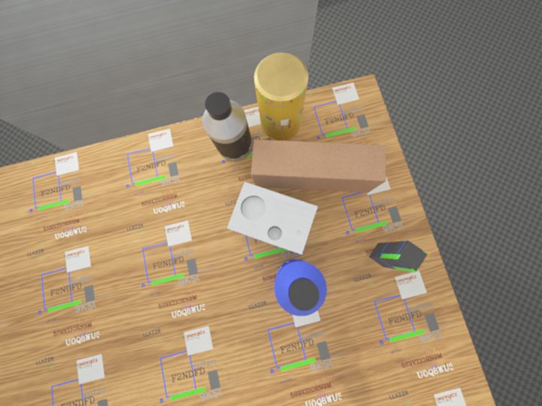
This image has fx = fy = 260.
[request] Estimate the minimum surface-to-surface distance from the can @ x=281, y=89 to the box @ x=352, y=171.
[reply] ~1.1 inches
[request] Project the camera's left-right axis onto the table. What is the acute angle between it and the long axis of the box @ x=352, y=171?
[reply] ~3 degrees
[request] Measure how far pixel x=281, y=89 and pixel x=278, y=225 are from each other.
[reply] ~6.4 inches
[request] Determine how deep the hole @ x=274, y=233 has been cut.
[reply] ~0.9 inches
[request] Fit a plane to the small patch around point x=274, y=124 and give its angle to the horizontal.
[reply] ~90 degrees
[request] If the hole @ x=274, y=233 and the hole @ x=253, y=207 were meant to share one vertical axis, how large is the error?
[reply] ~1.7 inches
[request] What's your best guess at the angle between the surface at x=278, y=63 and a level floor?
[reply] ~0 degrees
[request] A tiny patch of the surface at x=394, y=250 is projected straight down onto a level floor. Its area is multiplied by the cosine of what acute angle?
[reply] ~90 degrees
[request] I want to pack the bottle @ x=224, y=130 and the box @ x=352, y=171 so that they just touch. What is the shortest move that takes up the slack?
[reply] ~0.6 inches
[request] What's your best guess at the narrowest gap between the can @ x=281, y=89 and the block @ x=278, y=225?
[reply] ~3.8 inches
